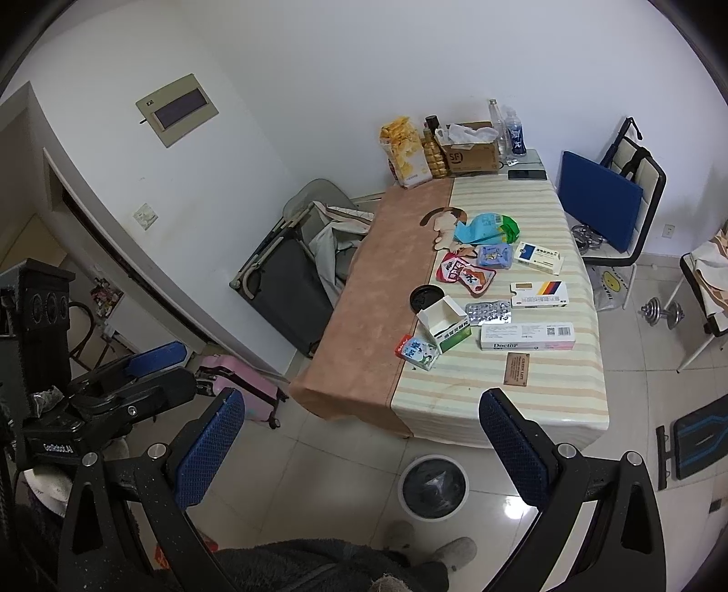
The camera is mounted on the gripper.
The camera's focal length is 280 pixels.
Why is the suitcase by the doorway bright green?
The suitcase by the doorway isn't green; it is pink.
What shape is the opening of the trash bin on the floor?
The bin's opening is round.
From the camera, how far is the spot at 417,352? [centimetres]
~58.2 cm
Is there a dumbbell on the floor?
Yes, on the right side.
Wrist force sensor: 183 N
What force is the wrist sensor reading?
183 N
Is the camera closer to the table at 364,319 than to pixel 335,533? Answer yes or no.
yes
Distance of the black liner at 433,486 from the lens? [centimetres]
~90.8 cm
